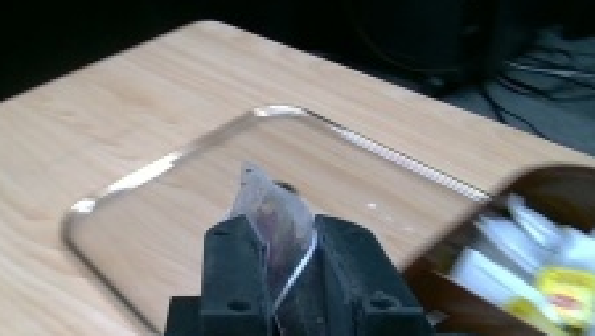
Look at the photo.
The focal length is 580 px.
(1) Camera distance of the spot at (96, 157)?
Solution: 19.6 inches
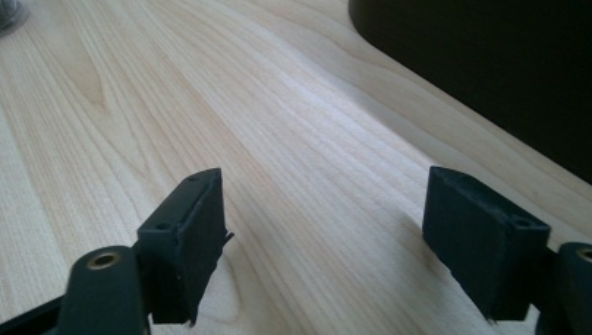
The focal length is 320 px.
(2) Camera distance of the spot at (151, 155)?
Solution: 5.2 inches
